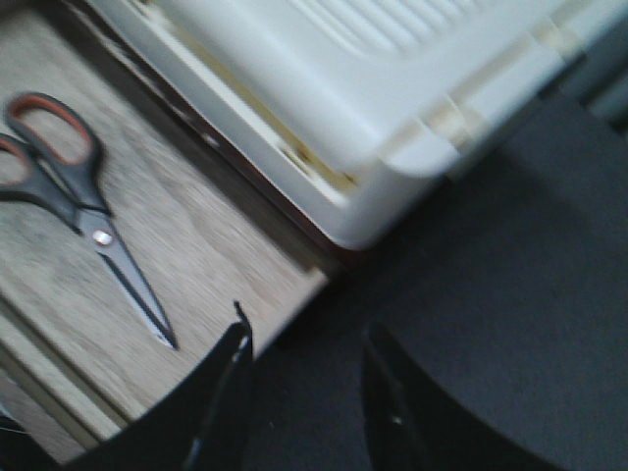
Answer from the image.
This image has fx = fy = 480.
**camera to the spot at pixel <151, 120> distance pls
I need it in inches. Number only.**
13.1

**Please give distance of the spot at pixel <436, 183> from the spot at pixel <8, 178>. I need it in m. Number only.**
0.261

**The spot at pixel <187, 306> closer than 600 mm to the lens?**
yep

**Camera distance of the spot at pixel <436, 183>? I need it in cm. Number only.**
20.1

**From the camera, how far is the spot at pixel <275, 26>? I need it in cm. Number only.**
20.0

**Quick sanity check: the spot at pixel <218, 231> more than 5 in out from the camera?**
yep

